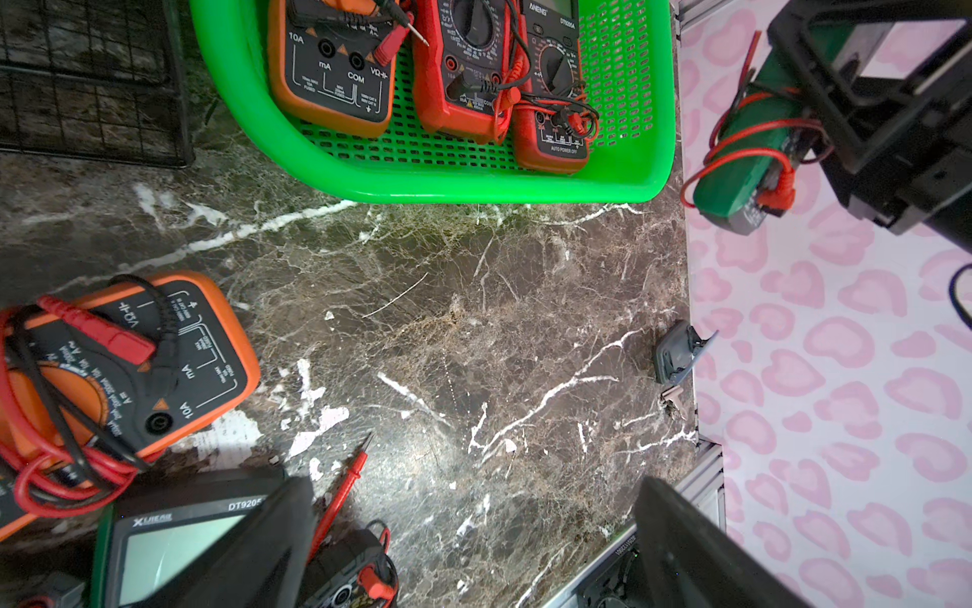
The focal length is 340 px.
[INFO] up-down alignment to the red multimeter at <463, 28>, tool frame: Up 0.143 m.
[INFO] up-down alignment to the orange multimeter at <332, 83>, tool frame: Up 0.107 m.
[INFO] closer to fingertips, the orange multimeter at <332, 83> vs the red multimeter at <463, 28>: The orange multimeter.
